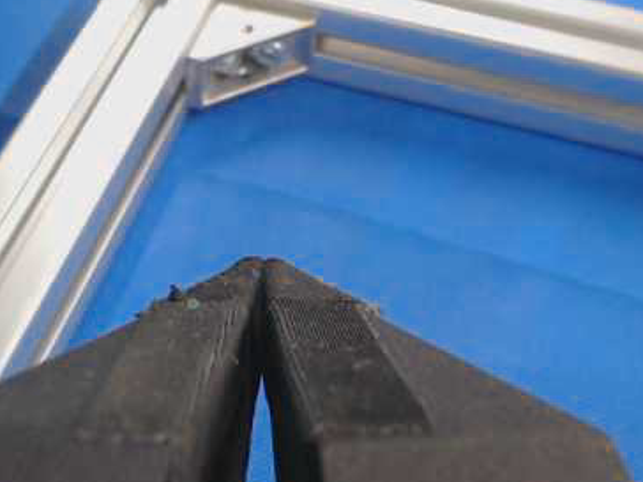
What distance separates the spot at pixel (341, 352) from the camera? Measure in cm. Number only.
9.6
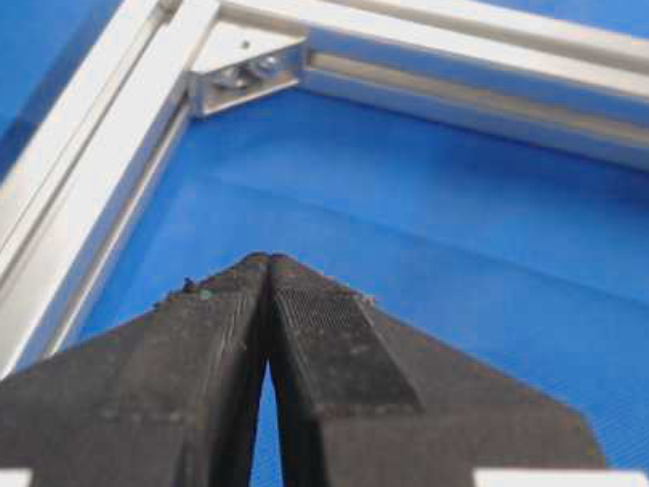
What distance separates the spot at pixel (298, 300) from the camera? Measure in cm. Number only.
11.3
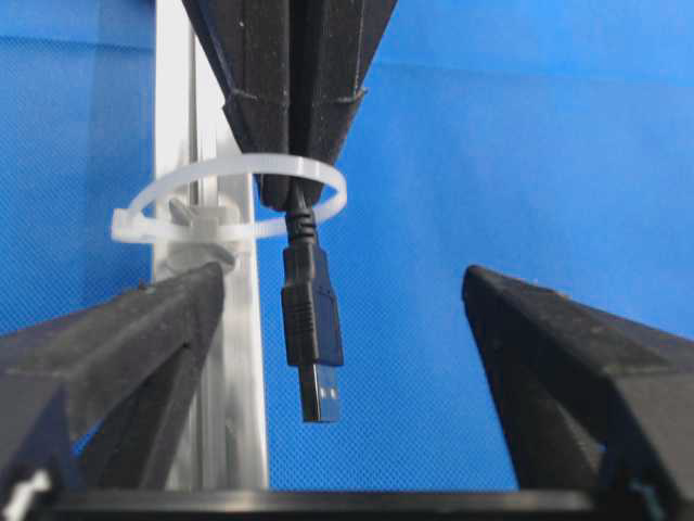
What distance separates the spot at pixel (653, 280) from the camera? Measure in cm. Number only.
27.5
